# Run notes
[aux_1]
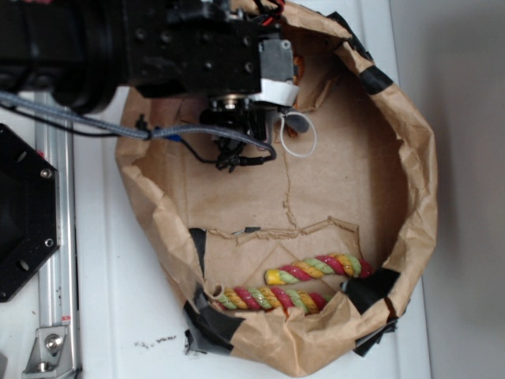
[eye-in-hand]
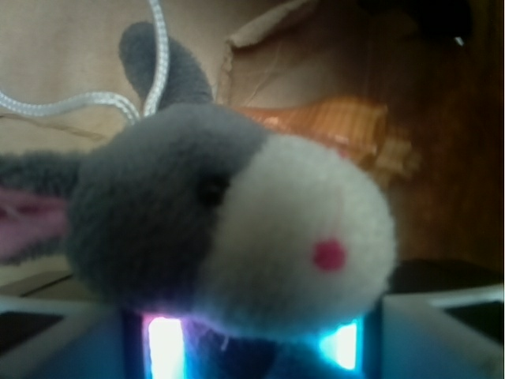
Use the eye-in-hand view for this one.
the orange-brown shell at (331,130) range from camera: 6 cm.
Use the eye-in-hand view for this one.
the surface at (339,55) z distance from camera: 8 cm.
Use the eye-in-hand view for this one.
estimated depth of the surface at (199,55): 8 cm.
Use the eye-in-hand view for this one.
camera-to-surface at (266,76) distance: 8 cm.
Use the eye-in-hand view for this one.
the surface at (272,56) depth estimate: 8 cm.
